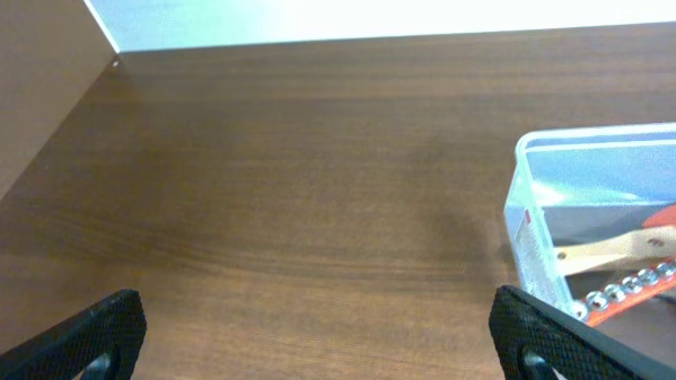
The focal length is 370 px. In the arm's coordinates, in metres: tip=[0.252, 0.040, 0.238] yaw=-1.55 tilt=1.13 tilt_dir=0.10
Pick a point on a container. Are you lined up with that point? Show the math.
Container: pixel (596, 178)
Going straight down, the gripper lands: below the picture
Gap right in the picture ≈ 0.226 m
Gap up in the picture ≈ 0.177 m
Picture right, in the arm's axes = (cos(yaw), sin(yaw)) = (cos(-1.55), sin(-1.55)) = (0.021, -1.000)
Picture up, in the arm's axes = (-sin(yaw), cos(yaw)) = (1.000, 0.021)
Move = gap right * picture right + gap up * picture up = 0.226 * (0.021, -1.000) + 0.177 * (1.000, 0.021) = (0.182, -0.222) m
Target = tip + move = (0.252, 0.040) + (0.182, -0.222) = (0.434, -0.182) m
Length of the move = sqrt(0.182^2 + (-0.222)^2) = 0.287 m
Lined up (within 0.02 m)? 0.287 >= 0.02, so no
